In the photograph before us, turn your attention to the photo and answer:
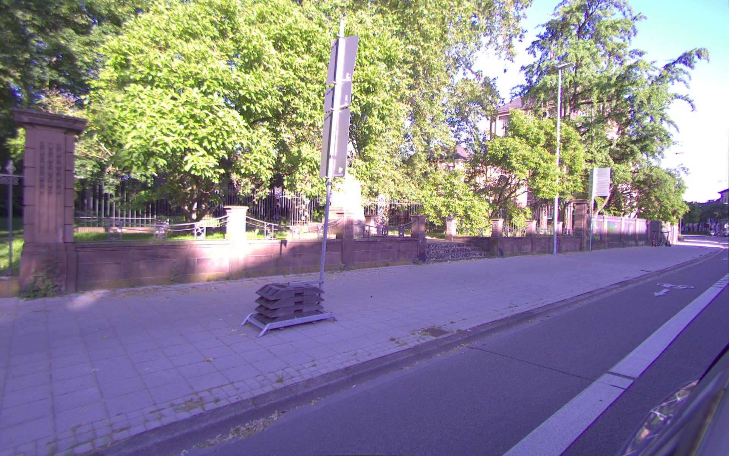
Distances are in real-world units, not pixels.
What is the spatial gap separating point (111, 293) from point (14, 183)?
2110 millimetres

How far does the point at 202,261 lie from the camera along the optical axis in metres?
7.46

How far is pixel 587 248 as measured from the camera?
20630mm

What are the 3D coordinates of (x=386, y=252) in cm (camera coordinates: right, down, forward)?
(77, 78, 1083)

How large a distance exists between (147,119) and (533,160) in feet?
51.7

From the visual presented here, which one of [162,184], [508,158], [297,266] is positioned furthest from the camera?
[508,158]

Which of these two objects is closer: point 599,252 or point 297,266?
point 297,266

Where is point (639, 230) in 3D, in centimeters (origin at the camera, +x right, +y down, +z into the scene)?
(2092, 52, 2819)

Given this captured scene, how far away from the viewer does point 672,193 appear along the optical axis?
31.0m

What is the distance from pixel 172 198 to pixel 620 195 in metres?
39.1

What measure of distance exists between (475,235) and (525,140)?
5.75 meters

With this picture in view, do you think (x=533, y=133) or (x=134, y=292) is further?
(x=533, y=133)

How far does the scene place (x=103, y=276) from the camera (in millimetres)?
6398

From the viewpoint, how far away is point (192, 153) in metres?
5.98

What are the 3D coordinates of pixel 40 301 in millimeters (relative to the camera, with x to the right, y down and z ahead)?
(-4665, 1091, 5514)

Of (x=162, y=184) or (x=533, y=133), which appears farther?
(x=533, y=133)

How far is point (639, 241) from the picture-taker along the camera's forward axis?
28072 mm

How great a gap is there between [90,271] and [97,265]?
5.3 inches

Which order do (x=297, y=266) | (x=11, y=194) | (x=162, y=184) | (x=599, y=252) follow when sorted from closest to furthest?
1. (x=11, y=194)
2. (x=297, y=266)
3. (x=162, y=184)
4. (x=599, y=252)

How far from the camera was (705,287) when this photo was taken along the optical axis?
9.59 m

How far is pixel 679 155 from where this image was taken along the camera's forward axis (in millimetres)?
36168

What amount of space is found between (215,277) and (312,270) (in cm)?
236

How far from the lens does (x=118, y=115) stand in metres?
6.19
